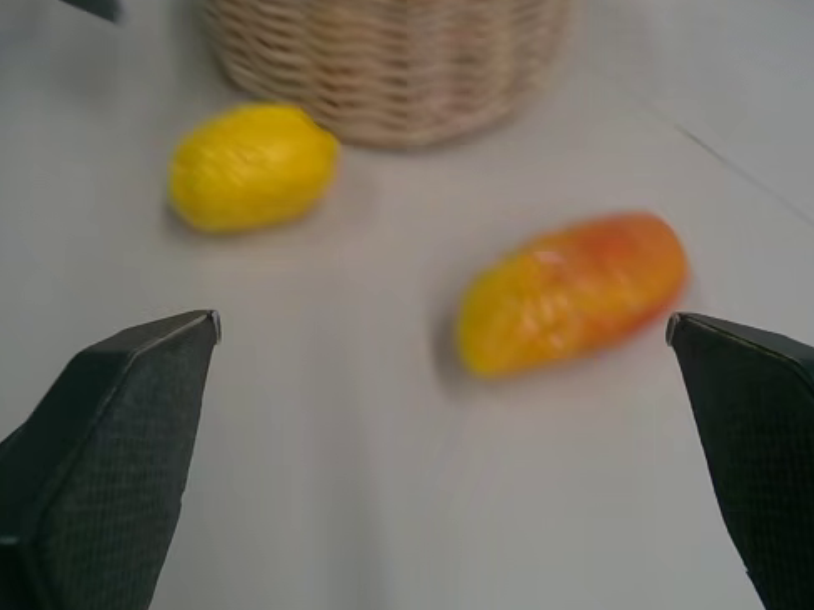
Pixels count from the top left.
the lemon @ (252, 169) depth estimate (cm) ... 27.2
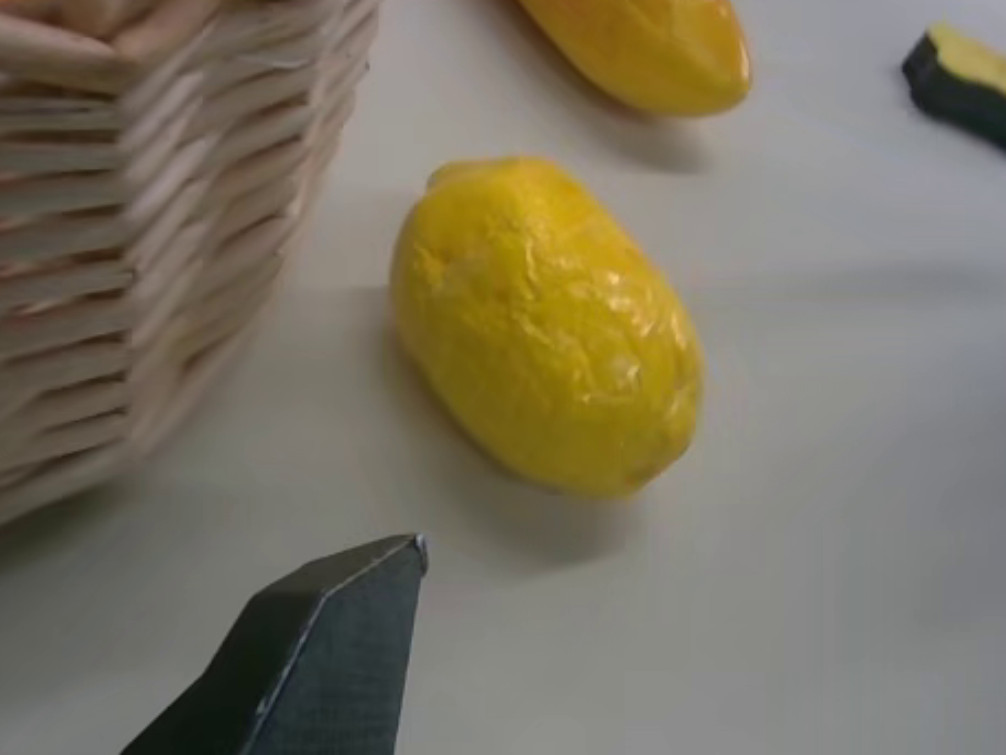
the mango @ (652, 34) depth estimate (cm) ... 24.8
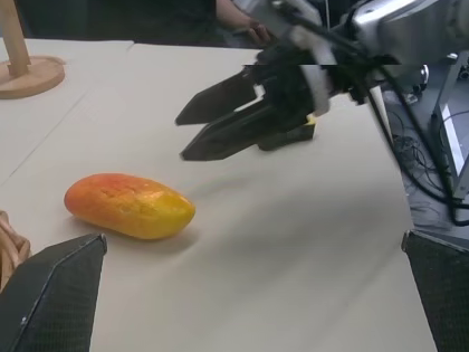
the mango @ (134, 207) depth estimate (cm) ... 34.9
